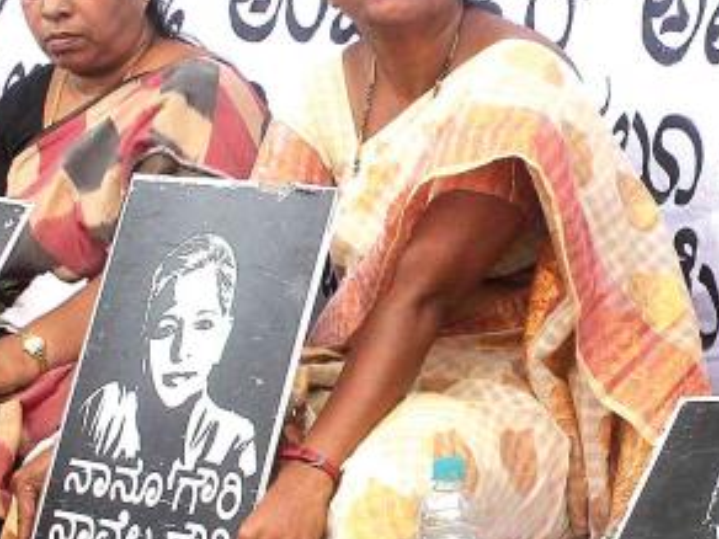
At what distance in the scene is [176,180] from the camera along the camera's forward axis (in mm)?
4665

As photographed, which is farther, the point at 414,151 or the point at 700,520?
the point at 414,151

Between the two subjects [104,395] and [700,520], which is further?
[104,395]

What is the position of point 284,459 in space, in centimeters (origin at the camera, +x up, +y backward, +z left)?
(-37, -429, 15)

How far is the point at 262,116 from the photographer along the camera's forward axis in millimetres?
5099

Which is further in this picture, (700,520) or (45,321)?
(45,321)

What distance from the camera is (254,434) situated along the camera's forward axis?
429 centimetres

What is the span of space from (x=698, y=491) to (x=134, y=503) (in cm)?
136

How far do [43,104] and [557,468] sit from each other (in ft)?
5.75

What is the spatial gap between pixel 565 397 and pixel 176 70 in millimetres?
1297

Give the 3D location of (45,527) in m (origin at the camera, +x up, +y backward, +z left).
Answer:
(-0.53, -4.54, 0.64)

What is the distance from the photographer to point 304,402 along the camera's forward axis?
182 inches

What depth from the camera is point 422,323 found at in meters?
4.32

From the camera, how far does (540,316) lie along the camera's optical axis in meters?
4.45

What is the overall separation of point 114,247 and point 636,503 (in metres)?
1.58

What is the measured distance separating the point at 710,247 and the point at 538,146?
0.69 metres

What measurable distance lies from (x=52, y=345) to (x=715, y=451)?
1872mm

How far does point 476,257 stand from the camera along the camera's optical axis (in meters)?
4.33

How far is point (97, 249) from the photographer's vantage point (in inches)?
199

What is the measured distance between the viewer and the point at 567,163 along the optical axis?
14.1ft

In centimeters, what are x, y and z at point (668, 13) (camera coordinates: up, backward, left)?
(58, -483, -69)
